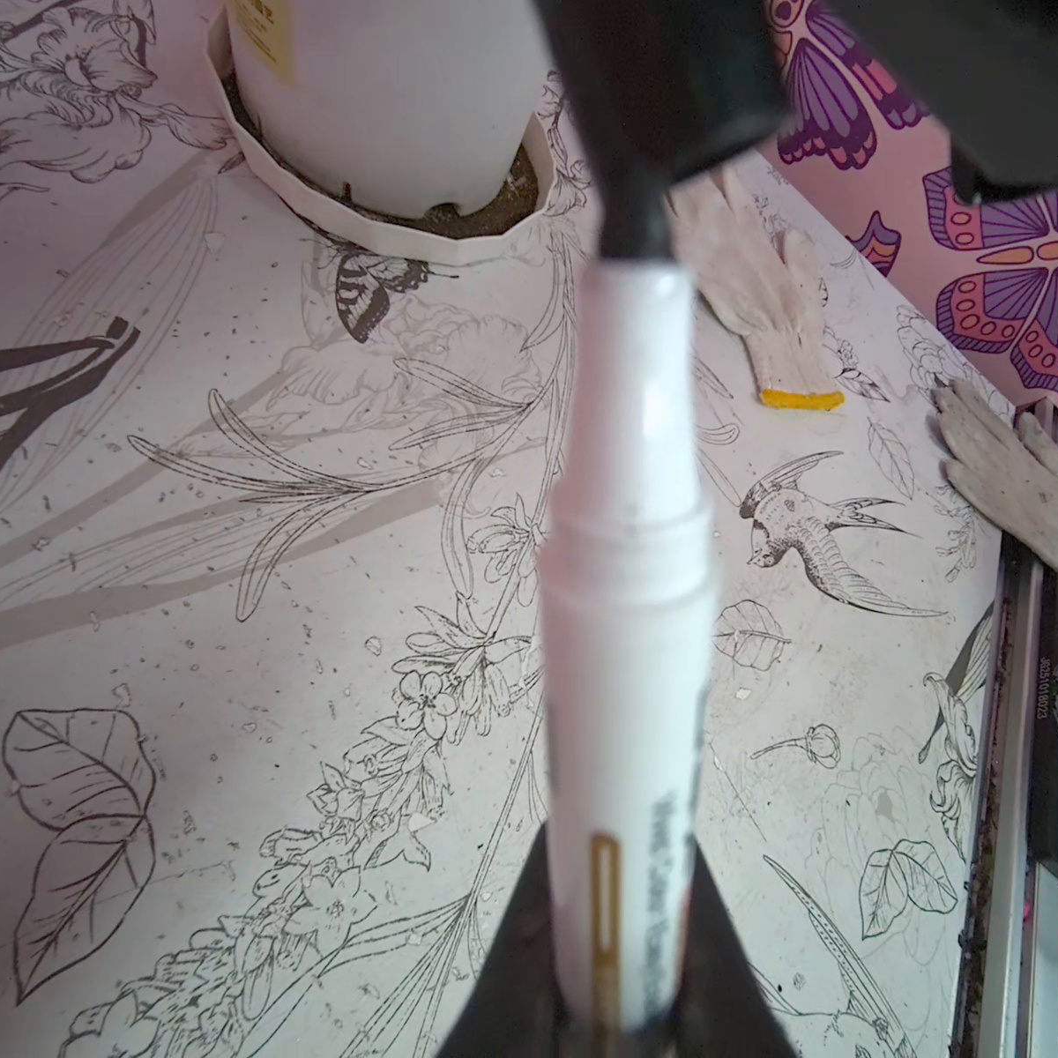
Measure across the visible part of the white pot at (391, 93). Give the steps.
Real size: about 12.5 cm
Opposite edges: (247, 108), (533, 108)
Apparent size = 533 - 247 = 286 px
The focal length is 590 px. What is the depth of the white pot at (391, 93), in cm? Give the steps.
Depth = focal length * real size / apparent size = 590 * 12.5 / 286 = 25.8 cm
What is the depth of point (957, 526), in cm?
41.4
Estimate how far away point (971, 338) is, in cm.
56.1
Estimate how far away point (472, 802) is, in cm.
20.9
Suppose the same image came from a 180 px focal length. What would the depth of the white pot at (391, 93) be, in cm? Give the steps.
Depth = focal length * real size / apparent size = 180 * 12.5 / 286 = 7.9 cm
